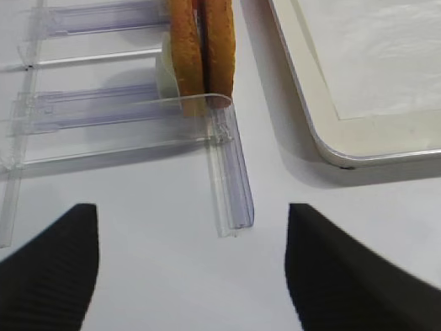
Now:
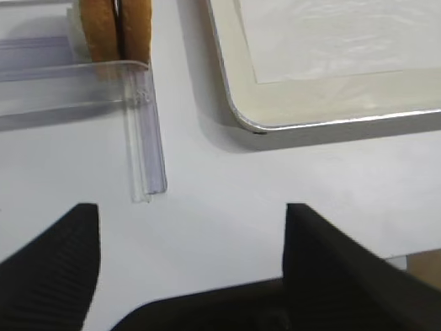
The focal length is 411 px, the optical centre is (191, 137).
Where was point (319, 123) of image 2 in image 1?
[414, 152]
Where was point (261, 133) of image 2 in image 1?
[348, 168]
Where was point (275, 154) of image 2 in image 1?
[366, 189]
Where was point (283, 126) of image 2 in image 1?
[373, 158]
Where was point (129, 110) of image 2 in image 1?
[212, 148]
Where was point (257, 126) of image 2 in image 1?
[345, 157]
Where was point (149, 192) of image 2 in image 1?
[235, 226]
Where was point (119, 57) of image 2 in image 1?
[204, 91]
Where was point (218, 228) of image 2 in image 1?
hidden
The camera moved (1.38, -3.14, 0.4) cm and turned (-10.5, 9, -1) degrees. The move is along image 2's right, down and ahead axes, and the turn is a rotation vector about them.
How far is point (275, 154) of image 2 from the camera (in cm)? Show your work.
In image 1: (366, 189)
Lens distortion: small
Without the rotation = (366, 189) rotated by (10.5, -9, 1) degrees = (293, 115)
Shift in y = 115 − 154 = -39 px
Pixels from centre = 115 − 137 = -22 px
Depth = (focal length × move down − pixels from centre × move ahead) ÷ shift = (411 × (-3.14) − (-22) × 0.4) ÷ (-39) = (-1290.54 − (-8.8)) ÷ (-39) = -1281.74 ÷ (-39) = 32.9 cm
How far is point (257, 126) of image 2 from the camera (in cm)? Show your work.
In image 1: (345, 157)
Lens distortion: small
Without the rotation = (345, 157) rotated by (10.5, -9, 1) degrees = (276, 84)
Shift in y = 84 − 126 = -42 px
Pixels from centre = 84 − 137 = -53 px
Depth = (focal length × move down − pixels from centre × move ahead) ÷ shift = (411 × (-3.14) − (-53) × 0.4) ÷ (-42) = (-1290.54 − (-21.2)) ÷ (-42) = -1269.34 ÷ (-42) = 30.2 cm
